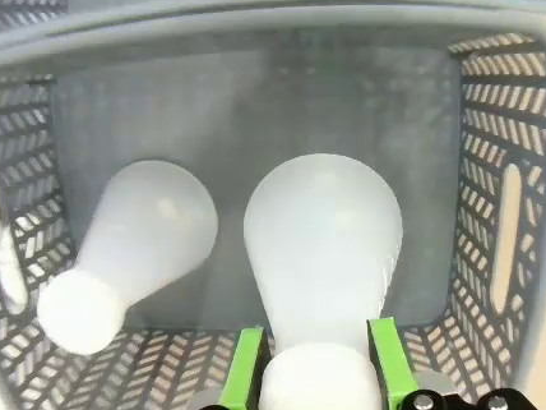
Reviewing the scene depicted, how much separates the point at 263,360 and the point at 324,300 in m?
0.032

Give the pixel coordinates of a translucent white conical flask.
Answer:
(323, 238)

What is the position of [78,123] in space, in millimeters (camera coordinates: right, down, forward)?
(-138, -59, 308)

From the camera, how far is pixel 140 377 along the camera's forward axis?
295 millimetres

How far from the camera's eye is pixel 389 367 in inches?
4.71

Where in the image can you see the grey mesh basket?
(504, 243)

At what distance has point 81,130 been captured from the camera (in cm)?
30.9

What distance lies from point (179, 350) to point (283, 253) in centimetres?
18.0

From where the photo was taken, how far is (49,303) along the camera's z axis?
19.1 cm

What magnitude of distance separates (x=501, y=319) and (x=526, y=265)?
0.044 meters

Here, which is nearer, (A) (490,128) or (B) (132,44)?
(B) (132,44)

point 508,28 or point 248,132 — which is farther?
point 248,132

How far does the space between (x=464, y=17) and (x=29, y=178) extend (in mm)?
275

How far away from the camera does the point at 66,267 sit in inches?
12.79

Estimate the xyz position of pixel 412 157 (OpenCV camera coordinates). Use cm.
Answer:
(9.2, -3.2, 29.5)

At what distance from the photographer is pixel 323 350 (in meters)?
0.131

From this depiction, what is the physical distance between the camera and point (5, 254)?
0.838ft

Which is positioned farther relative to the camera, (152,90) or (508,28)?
(152,90)

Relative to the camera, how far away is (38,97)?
290 millimetres
